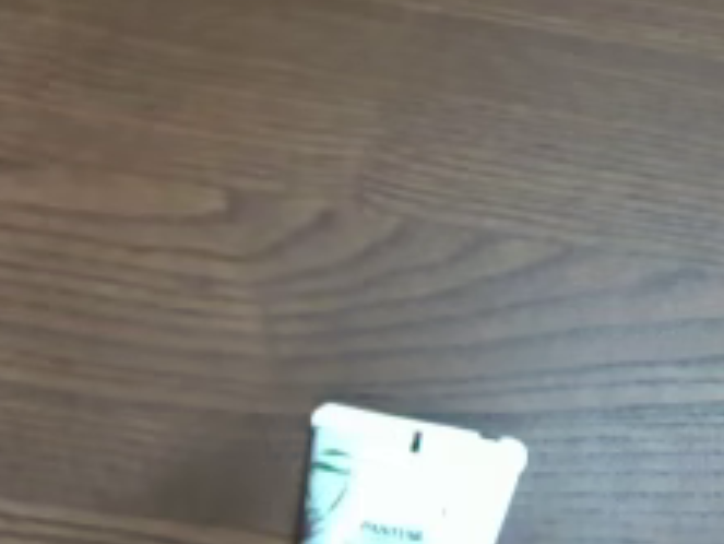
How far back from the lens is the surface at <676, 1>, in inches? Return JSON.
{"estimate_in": 17.2}

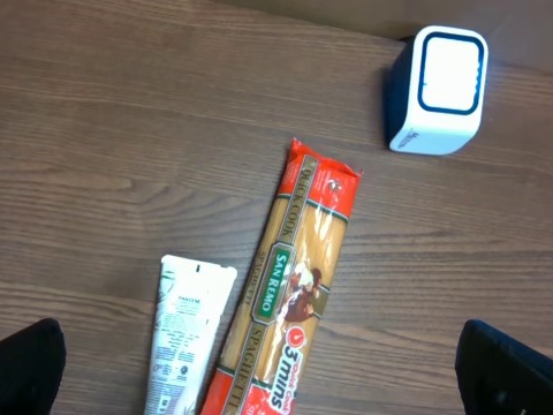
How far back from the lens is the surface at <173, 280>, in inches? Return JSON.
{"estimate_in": 14.2}

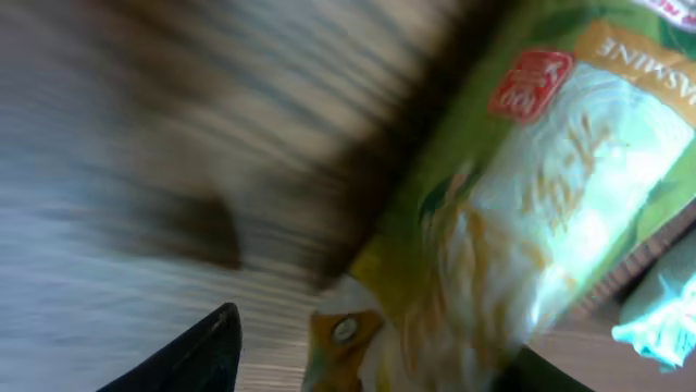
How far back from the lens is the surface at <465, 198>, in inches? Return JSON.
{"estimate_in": 3.0}

